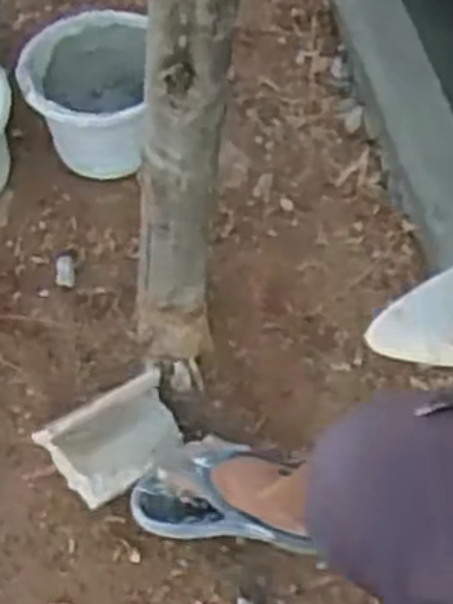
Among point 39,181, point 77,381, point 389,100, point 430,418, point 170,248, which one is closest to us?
point 430,418

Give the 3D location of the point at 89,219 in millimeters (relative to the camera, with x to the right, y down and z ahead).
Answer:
(-218, -131, 1603)

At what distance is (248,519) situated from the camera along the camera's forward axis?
1.263 meters

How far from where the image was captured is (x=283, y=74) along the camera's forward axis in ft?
6.008

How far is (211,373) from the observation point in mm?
1465

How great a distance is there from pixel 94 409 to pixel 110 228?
1.162ft

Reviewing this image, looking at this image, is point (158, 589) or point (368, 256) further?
point (368, 256)

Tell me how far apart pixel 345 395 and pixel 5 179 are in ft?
2.018

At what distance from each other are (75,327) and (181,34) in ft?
2.177

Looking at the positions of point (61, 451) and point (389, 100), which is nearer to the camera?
point (61, 451)

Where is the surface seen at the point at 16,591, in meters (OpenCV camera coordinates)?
(-0.281, 0.387, 1.311)

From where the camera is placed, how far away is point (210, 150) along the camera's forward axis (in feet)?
3.505

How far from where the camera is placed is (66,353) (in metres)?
1.488

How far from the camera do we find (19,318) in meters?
1.496

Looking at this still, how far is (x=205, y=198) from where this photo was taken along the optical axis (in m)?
1.148

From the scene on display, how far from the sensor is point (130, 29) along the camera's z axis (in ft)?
5.351

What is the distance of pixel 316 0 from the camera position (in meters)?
1.899

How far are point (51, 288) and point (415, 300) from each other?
84.3cm

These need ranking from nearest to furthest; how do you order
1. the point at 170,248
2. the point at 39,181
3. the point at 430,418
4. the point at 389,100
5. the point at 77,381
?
the point at 430,418
the point at 170,248
the point at 77,381
the point at 39,181
the point at 389,100

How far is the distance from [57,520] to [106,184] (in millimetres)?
549

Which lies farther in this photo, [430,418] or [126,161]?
[126,161]

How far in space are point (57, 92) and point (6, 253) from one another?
273mm

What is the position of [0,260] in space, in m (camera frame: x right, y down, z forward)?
(-0.353, -0.065, 1.565)
